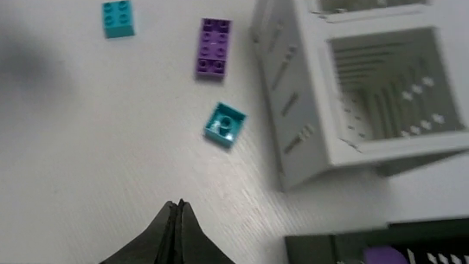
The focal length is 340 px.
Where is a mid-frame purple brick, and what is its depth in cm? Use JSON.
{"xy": [215, 30], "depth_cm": 35.7}
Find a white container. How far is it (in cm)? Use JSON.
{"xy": [362, 93], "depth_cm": 32.8}
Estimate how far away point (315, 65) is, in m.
0.224
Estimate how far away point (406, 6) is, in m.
0.229
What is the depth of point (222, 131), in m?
0.339
